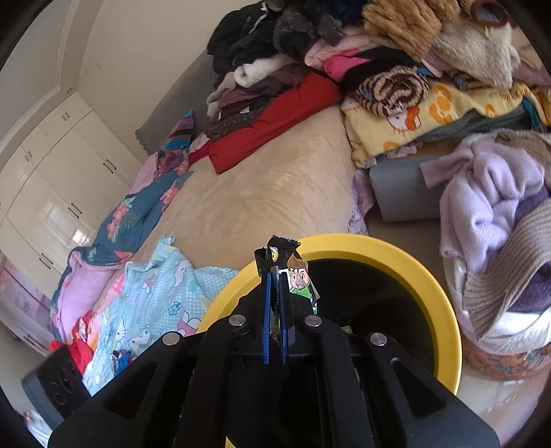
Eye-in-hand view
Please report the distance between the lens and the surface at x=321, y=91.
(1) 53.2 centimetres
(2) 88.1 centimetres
(1) 53.2 centimetres
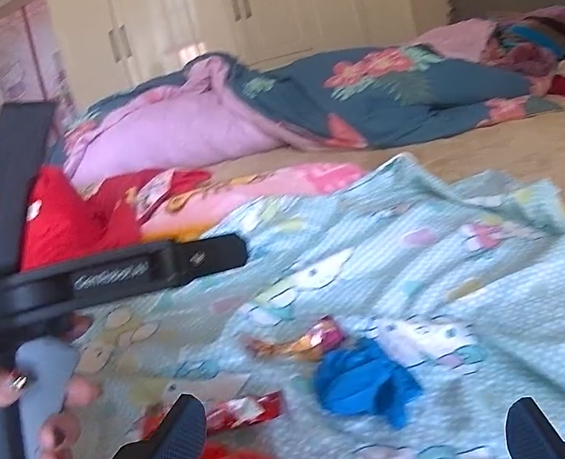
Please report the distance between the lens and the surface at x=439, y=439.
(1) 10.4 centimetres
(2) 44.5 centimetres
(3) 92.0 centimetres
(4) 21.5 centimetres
(4) 21.5 centimetres
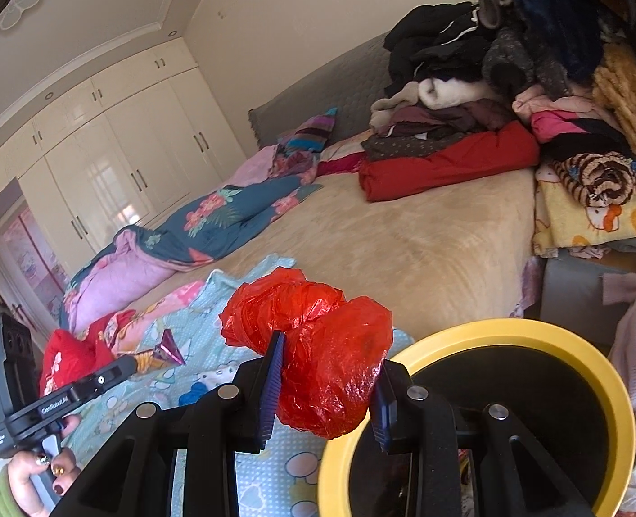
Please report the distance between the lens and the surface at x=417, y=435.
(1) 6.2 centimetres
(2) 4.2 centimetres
(1) 6.2 centimetres
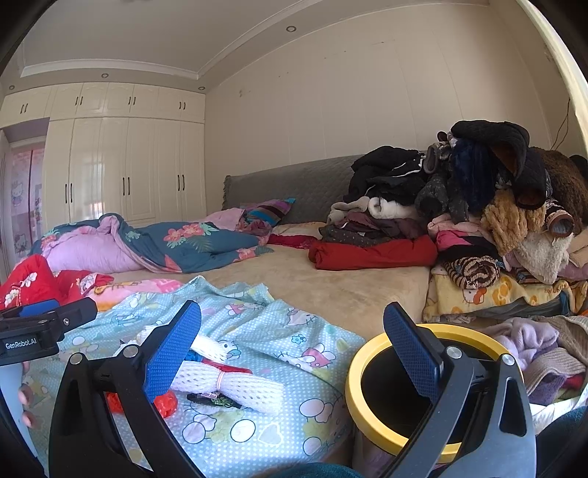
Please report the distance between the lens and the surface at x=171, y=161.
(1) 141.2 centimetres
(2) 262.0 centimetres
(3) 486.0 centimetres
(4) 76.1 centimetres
(2) 262.0 centimetres
